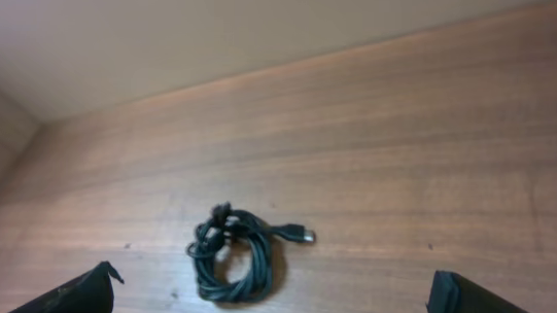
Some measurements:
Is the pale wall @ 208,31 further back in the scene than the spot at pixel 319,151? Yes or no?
Yes
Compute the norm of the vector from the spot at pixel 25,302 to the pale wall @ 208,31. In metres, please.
0.557 m
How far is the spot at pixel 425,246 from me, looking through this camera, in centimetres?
34.1 cm
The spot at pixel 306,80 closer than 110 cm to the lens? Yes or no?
Yes
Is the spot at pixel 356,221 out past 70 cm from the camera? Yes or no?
No
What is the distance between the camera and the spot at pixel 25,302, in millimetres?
531 mm
